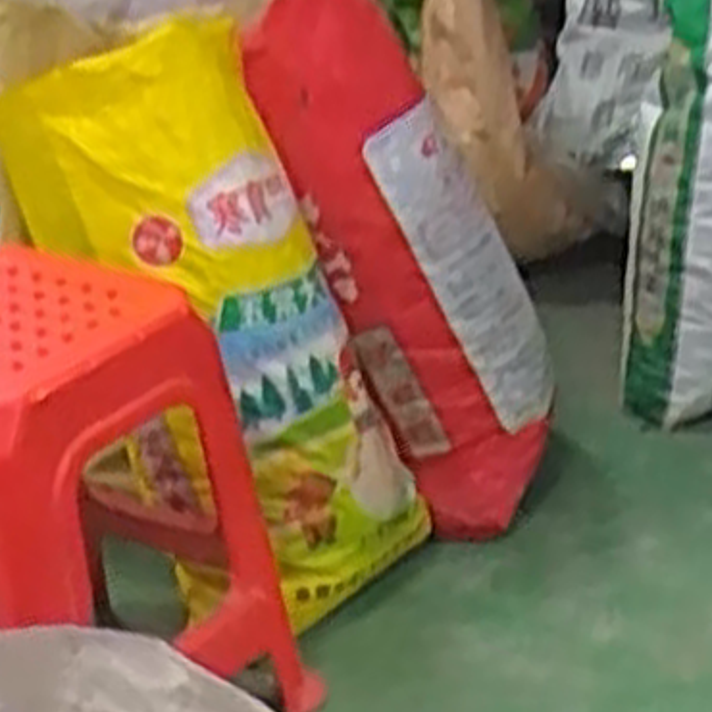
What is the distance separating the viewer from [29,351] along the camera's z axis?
4.460 ft

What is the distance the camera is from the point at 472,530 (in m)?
1.904

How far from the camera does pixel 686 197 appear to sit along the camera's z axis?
2.137m

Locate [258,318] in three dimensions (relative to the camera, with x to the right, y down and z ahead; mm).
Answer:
(-105, -40, 1677)

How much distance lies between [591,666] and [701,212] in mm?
811

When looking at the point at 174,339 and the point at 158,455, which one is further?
the point at 158,455

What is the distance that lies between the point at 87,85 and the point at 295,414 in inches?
16.72

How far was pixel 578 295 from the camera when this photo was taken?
2.772 m

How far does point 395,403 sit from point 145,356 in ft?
1.965

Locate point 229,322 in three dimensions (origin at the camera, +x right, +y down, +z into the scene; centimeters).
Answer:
(-13.5, -3.5, 165.9)

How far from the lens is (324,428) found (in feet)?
5.609

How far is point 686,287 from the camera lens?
2131 millimetres

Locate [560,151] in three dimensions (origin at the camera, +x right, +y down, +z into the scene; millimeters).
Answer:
(373, -370, 2811)

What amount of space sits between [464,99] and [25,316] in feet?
4.576

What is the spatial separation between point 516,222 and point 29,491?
4.591 ft

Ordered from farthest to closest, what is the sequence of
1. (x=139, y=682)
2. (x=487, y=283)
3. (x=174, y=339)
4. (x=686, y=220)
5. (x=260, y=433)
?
(x=686, y=220) > (x=487, y=283) > (x=260, y=433) > (x=174, y=339) > (x=139, y=682)

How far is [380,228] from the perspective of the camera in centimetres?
192.9

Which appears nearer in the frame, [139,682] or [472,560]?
[139,682]

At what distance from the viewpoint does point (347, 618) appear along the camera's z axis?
178.1 centimetres

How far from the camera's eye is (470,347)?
1.930m

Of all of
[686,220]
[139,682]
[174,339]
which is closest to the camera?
[139,682]

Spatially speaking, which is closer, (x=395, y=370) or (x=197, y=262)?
(x=197, y=262)

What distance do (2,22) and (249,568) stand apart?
2.351 ft
